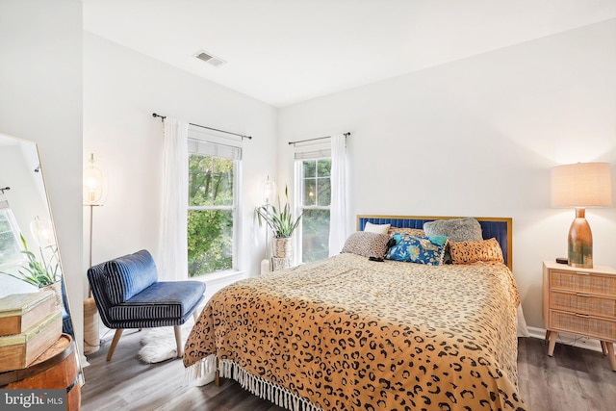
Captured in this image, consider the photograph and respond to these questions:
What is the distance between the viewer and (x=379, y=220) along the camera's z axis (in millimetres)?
3688

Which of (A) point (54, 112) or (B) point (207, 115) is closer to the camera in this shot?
(A) point (54, 112)

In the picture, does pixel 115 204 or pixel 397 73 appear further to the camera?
pixel 397 73

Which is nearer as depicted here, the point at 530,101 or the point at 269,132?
the point at 530,101

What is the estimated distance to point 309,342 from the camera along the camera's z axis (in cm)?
152

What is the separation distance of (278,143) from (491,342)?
4036 millimetres

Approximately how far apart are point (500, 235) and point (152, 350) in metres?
3.43

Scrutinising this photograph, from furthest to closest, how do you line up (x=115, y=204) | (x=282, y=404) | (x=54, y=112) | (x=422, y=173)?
(x=422, y=173)
(x=115, y=204)
(x=54, y=112)
(x=282, y=404)

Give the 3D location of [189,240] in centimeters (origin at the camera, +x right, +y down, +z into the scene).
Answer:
(-146, 43, 352)

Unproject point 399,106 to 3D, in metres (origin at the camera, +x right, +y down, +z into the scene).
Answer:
(1.15, -1.24, 3.58)

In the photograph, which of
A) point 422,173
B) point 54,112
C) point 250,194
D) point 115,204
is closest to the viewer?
point 54,112

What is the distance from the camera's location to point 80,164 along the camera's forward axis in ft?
7.26

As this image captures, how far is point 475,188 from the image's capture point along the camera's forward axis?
3.09 meters

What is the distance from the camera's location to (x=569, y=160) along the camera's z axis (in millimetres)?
2650

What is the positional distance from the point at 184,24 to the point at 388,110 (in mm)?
2431

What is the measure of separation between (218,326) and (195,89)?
2.84 meters

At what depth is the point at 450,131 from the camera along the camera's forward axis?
3.24 metres

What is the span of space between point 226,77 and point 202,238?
205 cm

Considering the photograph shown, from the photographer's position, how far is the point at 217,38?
2.73 meters

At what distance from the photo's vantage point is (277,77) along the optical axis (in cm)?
358

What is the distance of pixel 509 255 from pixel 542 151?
105 cm

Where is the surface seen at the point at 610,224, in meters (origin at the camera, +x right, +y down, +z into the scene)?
(2.63, 0.17, 2.49)

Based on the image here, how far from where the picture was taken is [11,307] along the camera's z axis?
1123mm
